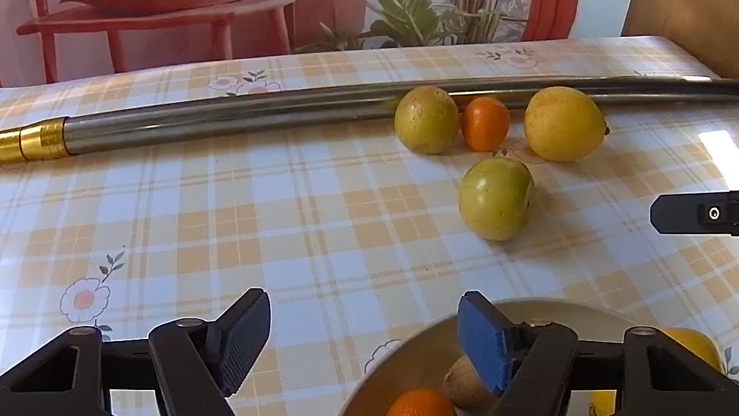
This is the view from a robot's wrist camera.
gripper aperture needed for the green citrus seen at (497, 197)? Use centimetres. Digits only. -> 5
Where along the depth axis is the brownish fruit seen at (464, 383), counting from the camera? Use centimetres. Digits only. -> 21
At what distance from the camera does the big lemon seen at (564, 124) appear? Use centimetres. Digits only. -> 35
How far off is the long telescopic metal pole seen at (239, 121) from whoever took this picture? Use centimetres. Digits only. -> 38
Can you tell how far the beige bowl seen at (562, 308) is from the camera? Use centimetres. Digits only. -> 24
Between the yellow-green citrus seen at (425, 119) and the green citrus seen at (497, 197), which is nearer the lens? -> green citrus
